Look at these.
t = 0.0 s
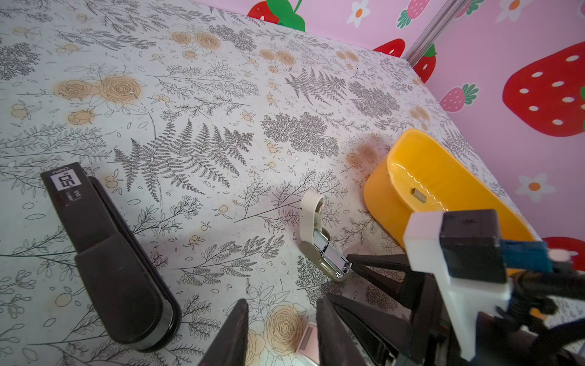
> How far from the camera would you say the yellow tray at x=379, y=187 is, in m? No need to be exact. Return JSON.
{"value_m": 0.26}
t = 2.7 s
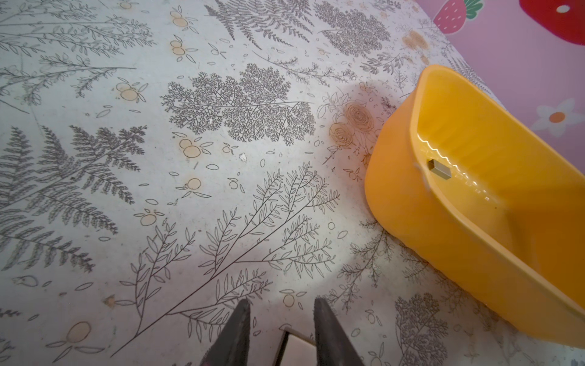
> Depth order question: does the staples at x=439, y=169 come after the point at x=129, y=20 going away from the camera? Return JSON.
{"value": true}
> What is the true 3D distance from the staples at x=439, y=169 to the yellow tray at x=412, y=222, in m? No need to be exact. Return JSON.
{"value_m": 0.12}
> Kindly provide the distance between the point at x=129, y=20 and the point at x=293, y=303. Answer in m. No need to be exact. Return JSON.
{"value_m": 0.25}
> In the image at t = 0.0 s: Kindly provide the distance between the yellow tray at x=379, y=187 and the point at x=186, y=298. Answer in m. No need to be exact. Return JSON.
{"value_m": 0.24}
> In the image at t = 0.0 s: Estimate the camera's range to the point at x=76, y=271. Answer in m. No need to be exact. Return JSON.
{"value_m": 0.16}
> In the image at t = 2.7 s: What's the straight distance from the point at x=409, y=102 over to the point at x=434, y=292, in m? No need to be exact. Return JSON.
{"value_m": 0.15}
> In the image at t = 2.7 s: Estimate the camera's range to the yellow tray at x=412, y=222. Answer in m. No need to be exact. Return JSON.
{"value_m": 0.14}
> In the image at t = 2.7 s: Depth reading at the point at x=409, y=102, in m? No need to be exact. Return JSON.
{"value_m": 0.16}
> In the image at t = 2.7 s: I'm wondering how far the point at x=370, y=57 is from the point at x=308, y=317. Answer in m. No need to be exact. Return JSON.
{"value_m": 0.32}
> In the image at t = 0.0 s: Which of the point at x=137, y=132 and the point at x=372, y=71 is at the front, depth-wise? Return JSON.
{"value": "point at x=137, y=132"}
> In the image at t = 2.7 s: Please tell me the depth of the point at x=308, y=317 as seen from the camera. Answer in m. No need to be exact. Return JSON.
{"value_m": 0.13}
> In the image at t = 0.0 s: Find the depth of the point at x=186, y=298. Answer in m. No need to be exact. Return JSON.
{"value_m": 0.18}
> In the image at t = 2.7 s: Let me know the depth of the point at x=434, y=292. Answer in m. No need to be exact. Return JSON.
{"value_m": 0.18}
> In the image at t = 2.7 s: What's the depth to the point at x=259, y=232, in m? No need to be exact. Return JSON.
{"value_m": 0.14}
